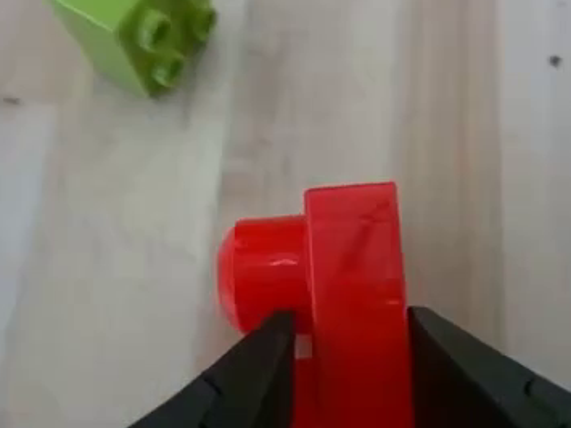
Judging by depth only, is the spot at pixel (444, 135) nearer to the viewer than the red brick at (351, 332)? no
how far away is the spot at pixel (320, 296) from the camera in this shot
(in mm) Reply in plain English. Seen from the camera, the spot at pixel (320, 296) lies at a depth of 96 millimetres.
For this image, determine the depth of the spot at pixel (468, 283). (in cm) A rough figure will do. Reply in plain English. From where the picture was taken, the spot at pixel (468, 283) is about 11 centimetres away.
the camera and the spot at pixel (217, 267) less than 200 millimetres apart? yes
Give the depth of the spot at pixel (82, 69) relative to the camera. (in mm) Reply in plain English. The z-distance from the camera to the spot at pixel (82, 69) is 125 millimetres.
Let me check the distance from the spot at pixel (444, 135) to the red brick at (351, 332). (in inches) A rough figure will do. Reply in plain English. distance from the spot at pixel (444, 135) to the red brick at (351, 332) is roughly 2 inches
